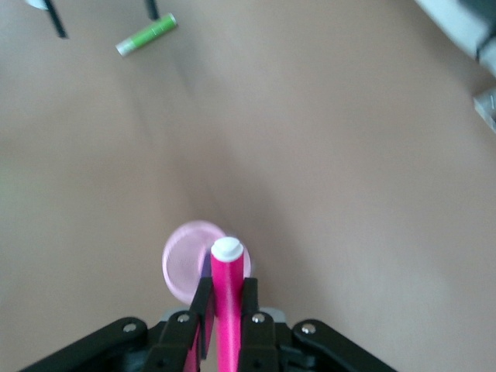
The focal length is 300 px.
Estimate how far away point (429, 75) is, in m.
0.446
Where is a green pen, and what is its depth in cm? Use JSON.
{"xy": [166, 23], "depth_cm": 59.1}
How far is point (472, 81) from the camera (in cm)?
42.9
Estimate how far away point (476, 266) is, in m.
0.366
